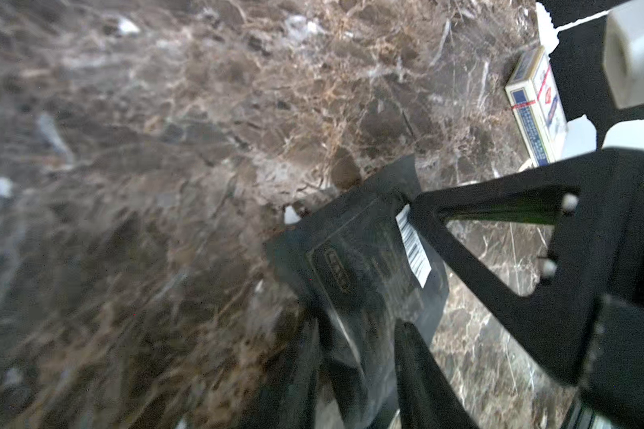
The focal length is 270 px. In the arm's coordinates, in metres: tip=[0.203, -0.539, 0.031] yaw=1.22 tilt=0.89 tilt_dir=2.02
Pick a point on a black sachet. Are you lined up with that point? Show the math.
Black sachet: pixel (366, 272)
Where the gripper would land if lowered straight down: (348, 330)
Gap right in the image ~ 0.008 m
Gap up in the image ~ 0.018 m
Image right, in the arm's axes = (cos(yaw), sin(yaw)) = (cos(1.22), sin(1.22)) = (0.344, 0.939)
Image up, in the arm's axes = (-sin(yaw), cos(yaw)) = (-0.939, 0.344)
Move = gap right * image right + gap up * image up = 0.008 * (0.344, 0.939) + 0.018 * (-0.939, 0.344) = (-0.014, 0.014) m
New position = tip + move = (0.203, -0.539) + (-0.014, 0.014) = (0.189, -0.525) m
Distance to move = sqrt((-0.014)**2 + 0.014**2) = 0.01980 m
Lined up (within 0.02 m)? 0.01980 < 0.02, so yes
